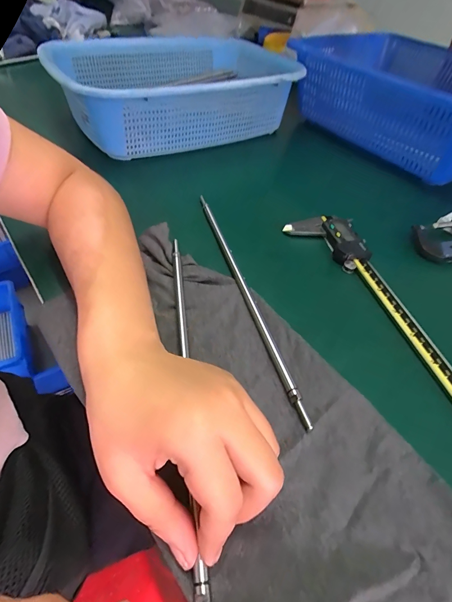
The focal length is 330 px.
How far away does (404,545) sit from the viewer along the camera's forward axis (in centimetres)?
17.5

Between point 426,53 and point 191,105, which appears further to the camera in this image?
point 426,53

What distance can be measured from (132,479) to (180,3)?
3.496ft

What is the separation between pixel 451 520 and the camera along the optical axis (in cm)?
18.1

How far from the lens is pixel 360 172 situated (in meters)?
0.490

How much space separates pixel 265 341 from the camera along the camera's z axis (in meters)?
0.252

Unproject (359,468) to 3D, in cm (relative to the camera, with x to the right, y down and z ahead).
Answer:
(8.1, 10.1, 19.9)

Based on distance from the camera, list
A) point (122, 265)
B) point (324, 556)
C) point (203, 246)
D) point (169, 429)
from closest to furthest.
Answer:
point (169, 429) → point (324, 556) → point (122, 265) → point (203, 246)

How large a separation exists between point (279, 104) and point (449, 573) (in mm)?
505

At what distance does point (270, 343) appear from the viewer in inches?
9.79

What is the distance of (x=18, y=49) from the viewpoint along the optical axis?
2.062 feet

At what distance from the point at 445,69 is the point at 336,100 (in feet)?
0.674

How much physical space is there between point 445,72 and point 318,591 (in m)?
0.696

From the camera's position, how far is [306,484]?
0.191 metres

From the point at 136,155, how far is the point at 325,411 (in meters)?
0.378

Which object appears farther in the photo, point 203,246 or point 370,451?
point 203,246

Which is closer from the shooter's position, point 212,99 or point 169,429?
point 169,429

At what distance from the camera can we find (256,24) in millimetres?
756

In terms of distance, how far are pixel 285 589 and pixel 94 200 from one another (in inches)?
10.76

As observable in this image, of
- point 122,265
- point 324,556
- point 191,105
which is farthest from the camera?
point 191,105

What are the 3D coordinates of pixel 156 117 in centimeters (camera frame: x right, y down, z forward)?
(-8.2, -21.7, 39.2)

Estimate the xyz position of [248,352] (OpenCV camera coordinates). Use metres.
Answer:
(0.017, 0.039, 0.250)

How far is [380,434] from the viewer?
8.21 inches
